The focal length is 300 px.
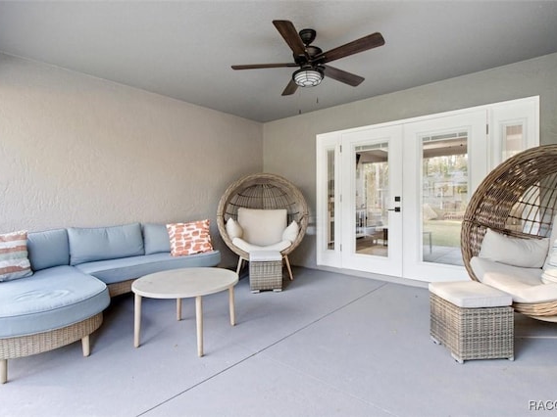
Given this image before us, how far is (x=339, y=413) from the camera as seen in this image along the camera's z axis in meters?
1.53

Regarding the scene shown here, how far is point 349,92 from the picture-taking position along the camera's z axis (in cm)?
386

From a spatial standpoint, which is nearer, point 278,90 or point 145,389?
point 145,389

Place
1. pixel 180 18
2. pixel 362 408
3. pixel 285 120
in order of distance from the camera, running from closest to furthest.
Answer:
pixel 362 408 < pixel 180 18 < pixel 285 120

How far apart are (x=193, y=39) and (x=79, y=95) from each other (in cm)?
161

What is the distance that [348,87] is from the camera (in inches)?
145

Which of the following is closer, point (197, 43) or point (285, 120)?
point (197, 43)

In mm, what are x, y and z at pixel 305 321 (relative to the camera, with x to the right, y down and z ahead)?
(248, 1023, 2681)

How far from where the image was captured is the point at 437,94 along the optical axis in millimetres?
3525

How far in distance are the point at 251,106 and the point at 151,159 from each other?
1606 mm

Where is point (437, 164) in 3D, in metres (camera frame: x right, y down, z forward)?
(1.97, -0.54, 3.60)

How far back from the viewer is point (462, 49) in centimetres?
272

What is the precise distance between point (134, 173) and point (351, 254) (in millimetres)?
3147

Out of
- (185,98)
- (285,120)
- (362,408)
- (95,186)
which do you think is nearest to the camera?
(362,408)

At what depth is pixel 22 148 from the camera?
2.96m

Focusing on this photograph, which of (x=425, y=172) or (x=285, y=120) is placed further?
(x=285, y=120)

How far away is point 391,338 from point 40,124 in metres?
3.86

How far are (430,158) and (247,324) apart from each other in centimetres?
292

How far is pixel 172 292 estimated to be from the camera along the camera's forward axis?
2.14m

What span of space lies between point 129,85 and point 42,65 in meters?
0.83

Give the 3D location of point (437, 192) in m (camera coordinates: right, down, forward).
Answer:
(1.97, -0.20, 3.61)

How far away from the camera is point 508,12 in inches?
85.6

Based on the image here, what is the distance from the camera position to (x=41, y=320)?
191 cm
